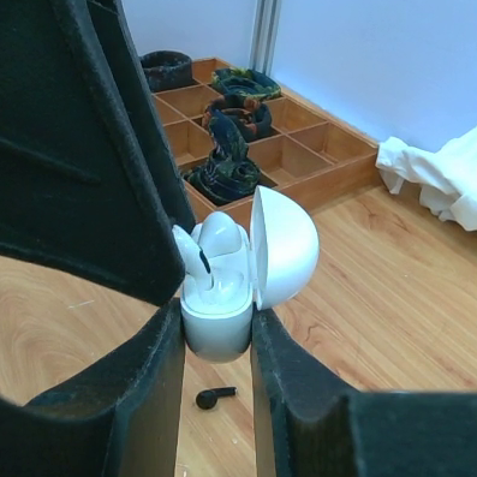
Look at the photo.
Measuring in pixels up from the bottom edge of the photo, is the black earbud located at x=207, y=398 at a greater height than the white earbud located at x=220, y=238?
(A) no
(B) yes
A
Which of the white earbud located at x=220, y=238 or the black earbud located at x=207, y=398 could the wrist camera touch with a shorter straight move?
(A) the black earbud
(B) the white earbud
B
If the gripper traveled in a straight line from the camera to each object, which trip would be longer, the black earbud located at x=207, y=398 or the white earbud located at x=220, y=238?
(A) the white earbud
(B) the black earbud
B
